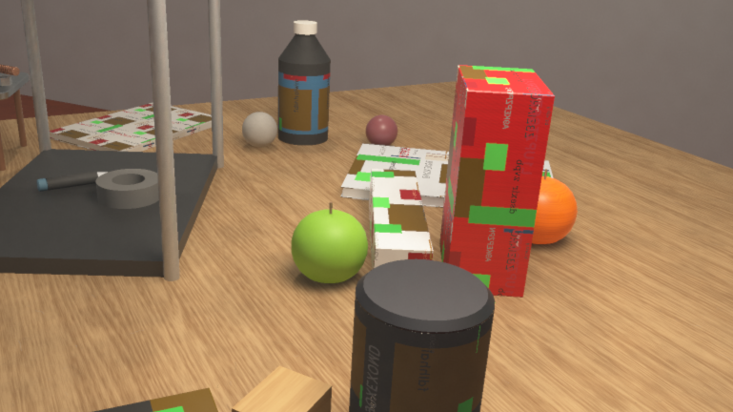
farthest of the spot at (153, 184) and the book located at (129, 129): the book located at (129, 129)
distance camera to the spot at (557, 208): 26.3 in
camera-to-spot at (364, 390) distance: 15.0 in
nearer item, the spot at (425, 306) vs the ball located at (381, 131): the spot at (425, 306)
